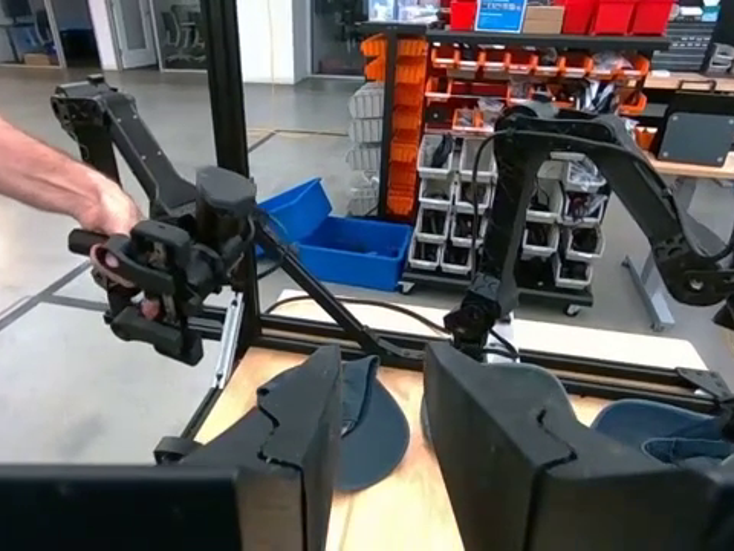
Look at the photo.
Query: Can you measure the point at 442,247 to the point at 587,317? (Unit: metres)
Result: 0.784
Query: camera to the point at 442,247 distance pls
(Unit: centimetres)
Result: 247.4
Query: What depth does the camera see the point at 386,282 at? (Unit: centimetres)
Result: 256.9
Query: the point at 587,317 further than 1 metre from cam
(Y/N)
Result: Y
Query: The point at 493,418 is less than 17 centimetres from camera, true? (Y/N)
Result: Y
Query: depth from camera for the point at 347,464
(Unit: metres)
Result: 0.624
